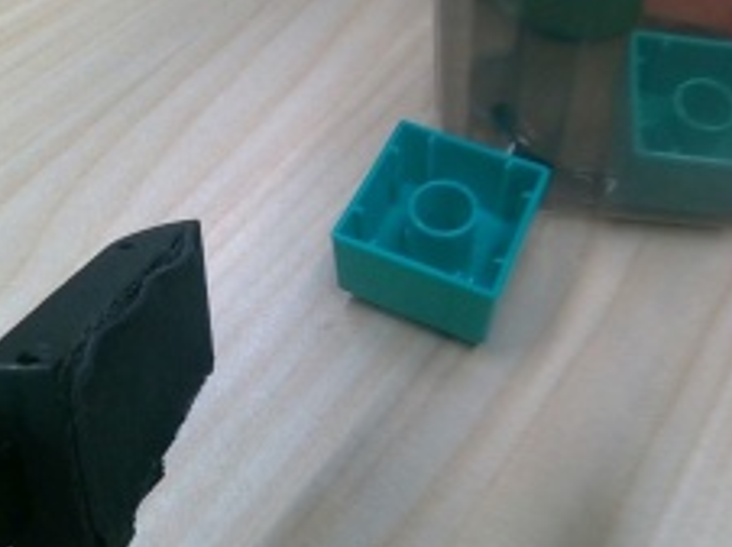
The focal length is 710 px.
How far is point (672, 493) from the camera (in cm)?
12.5
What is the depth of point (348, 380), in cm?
13.5
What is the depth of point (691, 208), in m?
0.15
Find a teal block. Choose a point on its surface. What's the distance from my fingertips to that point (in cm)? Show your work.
Where the fingertips would meet: at (477, 273), depth ≈ 11.4 cm
Teal block: at (445, 228), depth ≈ 13.9 cm
Forward = object depth - fingertip depth = 13.9 - 11.4 = 2.5 cm
Right of the fingertips ≈ -0.4 cm
Down from the fingertips ≈ -0.7 cm
Distance = sqrt(forward^2 + right^2 + down^2) = sqrt(2.5^2 + (-0.4)^2 + (-0.7)^2) = 2.6 cm
